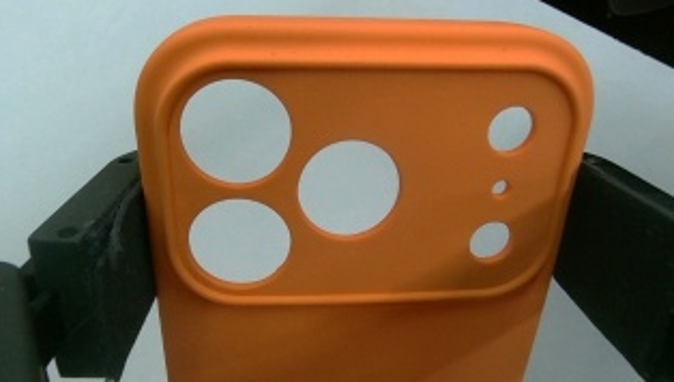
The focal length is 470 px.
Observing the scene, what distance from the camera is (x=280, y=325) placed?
8.5cm

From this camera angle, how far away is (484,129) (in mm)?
73

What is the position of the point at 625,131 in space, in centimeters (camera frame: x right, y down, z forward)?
(20.4, -4.2, 34.1)

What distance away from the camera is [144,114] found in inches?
2.59

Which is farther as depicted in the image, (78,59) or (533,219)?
(78,59)

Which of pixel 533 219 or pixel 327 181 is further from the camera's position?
pixel 327 181

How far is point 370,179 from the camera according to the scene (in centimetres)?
27.2

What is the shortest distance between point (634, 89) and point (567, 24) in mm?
82

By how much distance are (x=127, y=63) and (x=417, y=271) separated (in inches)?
10.40

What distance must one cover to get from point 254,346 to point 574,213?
0.061 meters

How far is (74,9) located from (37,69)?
6.2 cm

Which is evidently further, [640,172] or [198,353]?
[640,172]

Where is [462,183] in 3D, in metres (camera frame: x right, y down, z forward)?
(0.020, -0.001, 0.076)

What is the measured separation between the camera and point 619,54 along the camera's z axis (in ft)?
1.309

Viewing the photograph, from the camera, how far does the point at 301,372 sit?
9.0cm

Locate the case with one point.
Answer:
[365,230]

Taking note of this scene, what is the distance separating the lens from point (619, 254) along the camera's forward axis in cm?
7.4

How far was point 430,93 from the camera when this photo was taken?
0.223 ft
